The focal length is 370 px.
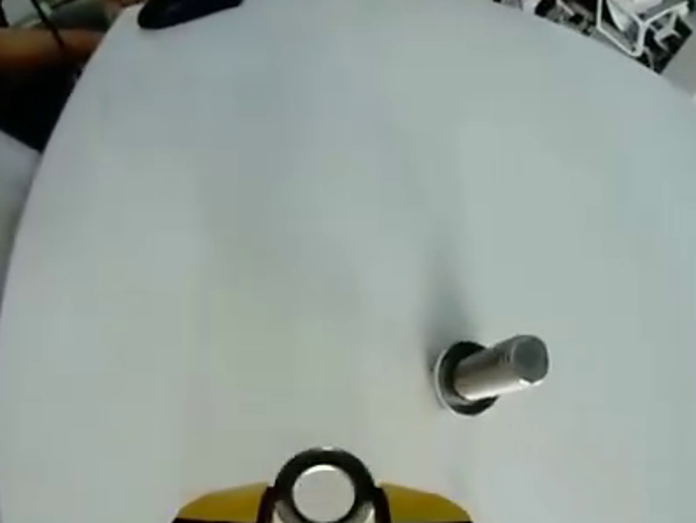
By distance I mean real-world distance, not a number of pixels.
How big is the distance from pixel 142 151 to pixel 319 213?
0.424 feet

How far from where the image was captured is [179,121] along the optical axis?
227mm

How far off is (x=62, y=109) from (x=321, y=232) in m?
0.267

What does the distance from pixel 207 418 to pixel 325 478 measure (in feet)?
0.202

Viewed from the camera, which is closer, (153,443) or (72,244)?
(153,443)

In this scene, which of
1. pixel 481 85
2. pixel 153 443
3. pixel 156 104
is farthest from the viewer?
pixel 481 85

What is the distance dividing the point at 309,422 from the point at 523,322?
0.127 m

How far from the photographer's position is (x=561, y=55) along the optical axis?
0.341 m

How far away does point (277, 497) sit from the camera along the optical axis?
102mm

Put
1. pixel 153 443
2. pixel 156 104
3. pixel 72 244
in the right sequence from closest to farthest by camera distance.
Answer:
pixel 153 443 → pixel 72 244 → pixel 156 104

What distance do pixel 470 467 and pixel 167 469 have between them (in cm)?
14.7

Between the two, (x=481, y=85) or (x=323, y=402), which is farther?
(x=481, y=85)

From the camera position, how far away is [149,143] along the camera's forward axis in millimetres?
218

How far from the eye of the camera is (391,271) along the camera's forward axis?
193mm

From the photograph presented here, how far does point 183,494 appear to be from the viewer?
13.5 centimetres

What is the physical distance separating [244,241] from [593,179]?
0.265m

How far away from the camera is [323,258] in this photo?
19.2cm

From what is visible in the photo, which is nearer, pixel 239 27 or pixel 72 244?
pixel 72 244

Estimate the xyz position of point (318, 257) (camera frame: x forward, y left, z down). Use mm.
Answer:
(192, 15, -2)

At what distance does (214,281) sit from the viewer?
18.1 cm

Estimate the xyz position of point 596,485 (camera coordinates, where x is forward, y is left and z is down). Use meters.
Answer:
(0.154, -0.153, 0.120)

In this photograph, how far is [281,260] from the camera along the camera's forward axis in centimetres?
18.9

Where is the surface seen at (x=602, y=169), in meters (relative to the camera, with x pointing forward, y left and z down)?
(0.258, -0.216, -0.088)
